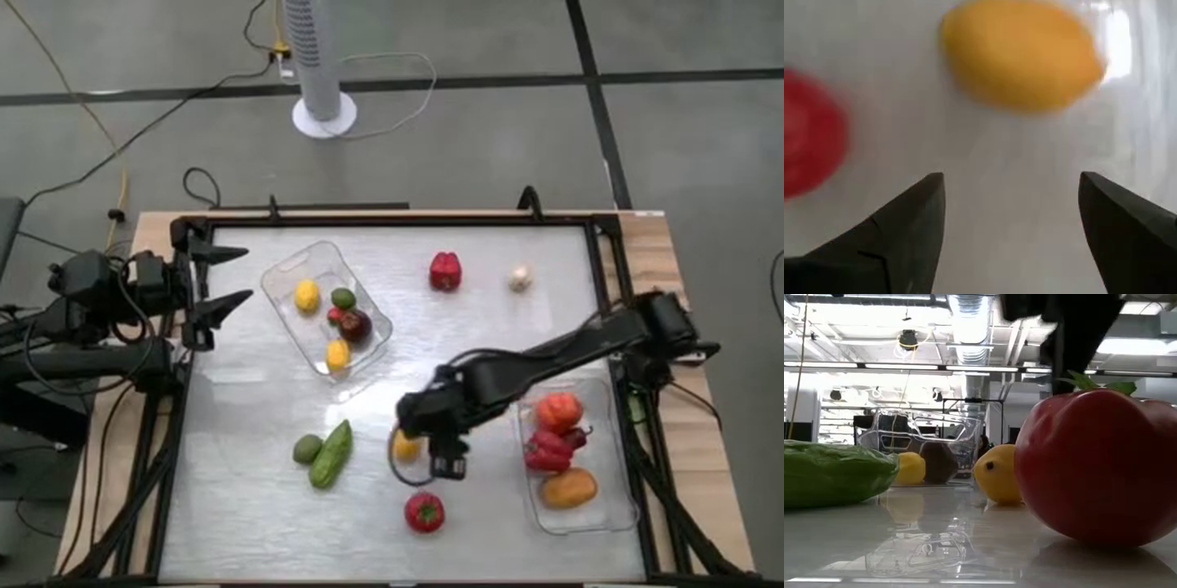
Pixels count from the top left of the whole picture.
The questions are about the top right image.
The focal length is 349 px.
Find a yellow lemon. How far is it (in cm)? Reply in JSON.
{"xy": [1021, 52], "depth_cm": 16.8}
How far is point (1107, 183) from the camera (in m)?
0.098
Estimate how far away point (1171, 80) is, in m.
0.184
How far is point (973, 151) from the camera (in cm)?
20.3
